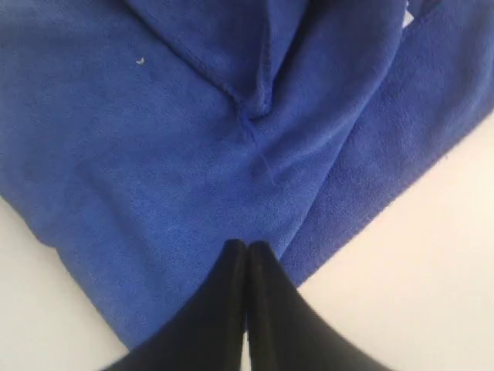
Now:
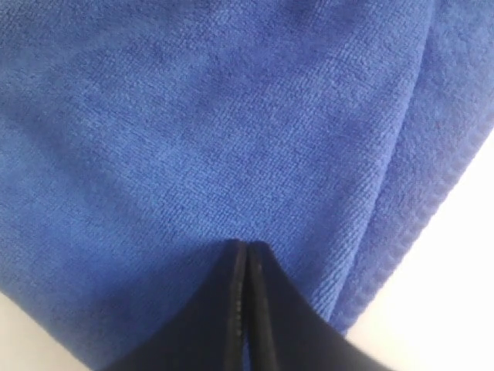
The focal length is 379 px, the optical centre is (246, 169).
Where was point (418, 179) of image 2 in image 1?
[295, 271]
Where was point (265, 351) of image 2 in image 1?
on the gripper
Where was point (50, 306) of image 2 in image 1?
[100, 297]
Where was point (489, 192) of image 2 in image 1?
[328, 285]
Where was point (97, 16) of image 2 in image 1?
[152, 151]
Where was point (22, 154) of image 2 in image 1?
[99, 215]
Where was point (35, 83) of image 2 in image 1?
[113, 181]
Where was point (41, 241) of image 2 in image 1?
[101, 263]
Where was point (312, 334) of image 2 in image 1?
on the gripper
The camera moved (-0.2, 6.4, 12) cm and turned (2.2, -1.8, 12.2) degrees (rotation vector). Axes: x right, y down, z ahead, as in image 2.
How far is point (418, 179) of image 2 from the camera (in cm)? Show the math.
In image 1: (295, 271)
Lens distortion: small
With the camera's turn undone = (295, 271) rotated by (-2.2, 1.8, -12.2) degrees = (330, 273)
Disparity in y = 273 − 179 = 94 px
Pixels from centre = 273 − 169 = 104 px
Depth = (focal length × move down − pixels from centre × move ahead) / disparity = (379 × 6.4 − 104 × 12) / 94 = (2425.6 − 1248) / 94 = 1177.6 / 94 = 12.5 cm
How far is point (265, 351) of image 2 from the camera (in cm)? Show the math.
In image 1: it moves with the camera, so can't triangulate
Depth ≈ 6.4 cm
